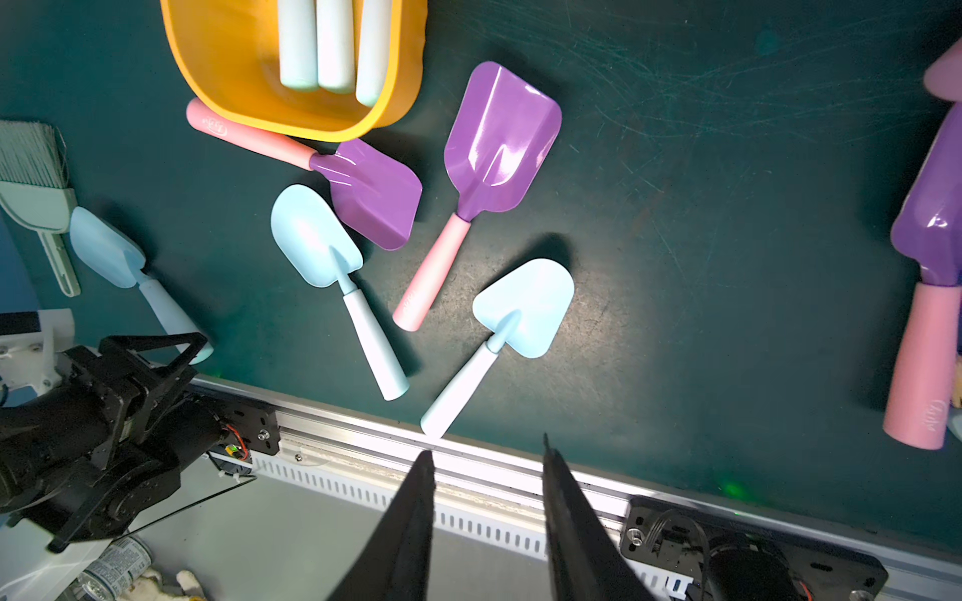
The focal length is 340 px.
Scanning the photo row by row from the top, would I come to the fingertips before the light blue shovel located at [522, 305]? no
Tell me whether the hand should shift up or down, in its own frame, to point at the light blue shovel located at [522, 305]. down
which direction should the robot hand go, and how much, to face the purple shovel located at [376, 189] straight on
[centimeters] left by 8.7, then up by 3.1
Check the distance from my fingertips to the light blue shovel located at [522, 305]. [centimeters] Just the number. 18.6
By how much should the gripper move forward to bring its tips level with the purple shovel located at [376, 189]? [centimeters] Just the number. 21.1
